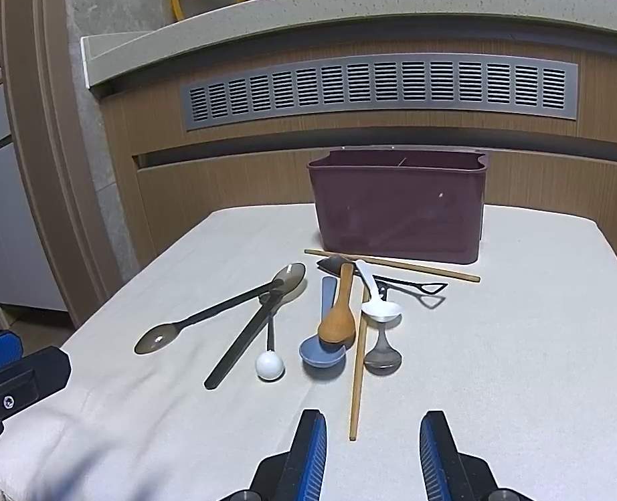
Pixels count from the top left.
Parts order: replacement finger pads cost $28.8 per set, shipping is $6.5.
What depth does the camera see the white tablecloth at 541,398 at (mm)? Just the number.
234
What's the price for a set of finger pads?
$28.8 per set
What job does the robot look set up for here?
Probably sorting or putting away utensils
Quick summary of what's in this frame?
A pile of assorted spoons and chopsticks lies on a white-covered table in front of a dark purple holder, with gripper fingers at the bottom edge.
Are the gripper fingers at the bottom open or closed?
Open
